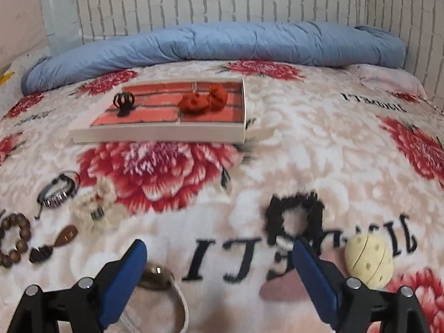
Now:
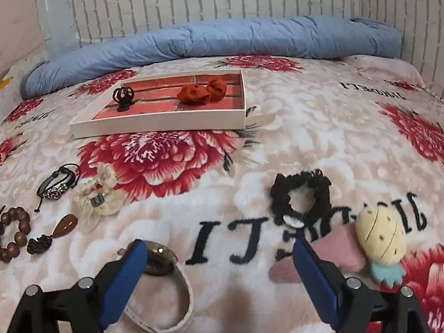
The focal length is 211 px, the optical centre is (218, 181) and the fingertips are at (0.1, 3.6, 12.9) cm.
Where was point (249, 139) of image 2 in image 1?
[247, 154]
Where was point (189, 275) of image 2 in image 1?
[185, 292]
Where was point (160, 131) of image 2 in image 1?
[159, 141]
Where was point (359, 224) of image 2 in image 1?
[348, 251]
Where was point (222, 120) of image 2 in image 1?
[221, 134]
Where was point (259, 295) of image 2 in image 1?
[250, 312]
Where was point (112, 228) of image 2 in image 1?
[112, 241]
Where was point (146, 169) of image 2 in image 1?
[144, 182]
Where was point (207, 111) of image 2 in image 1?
[206, 124]
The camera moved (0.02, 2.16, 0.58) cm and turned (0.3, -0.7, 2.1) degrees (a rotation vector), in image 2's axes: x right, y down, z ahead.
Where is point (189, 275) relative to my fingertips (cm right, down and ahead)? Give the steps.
Same point in image 1: (185, 292)
Lens distortion: too large to triangulate
Estimated depth ≈ 15.9 cm
Right of the camera ≈ -2.4 cm
Down from the camera ≈ 7.6 cm
From the fingertips = (right, down, depth) - fingertips = (-2.4, 7.6, 15.9) - (0.1, 3.6, 12.9) = (-2.5, 4.0, 3.0) cm
Between the fingers? no
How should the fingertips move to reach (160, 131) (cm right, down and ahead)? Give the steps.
Same point in image 1: (159, 141)
Lens distortion: too large to triangulate
Estimated depth ≈ 33.0 cm
Right of the camera ≈ -9.5 cm
Down from the camera ≈ -8.2 cm
From the fingertips = (right, down, depth) - fingertips = (-9.5, -8.2, 33.0) - (0.1, 3.6, 12.9) = (-9.6, -11.8, 20.1) cm
Between the fingers? no
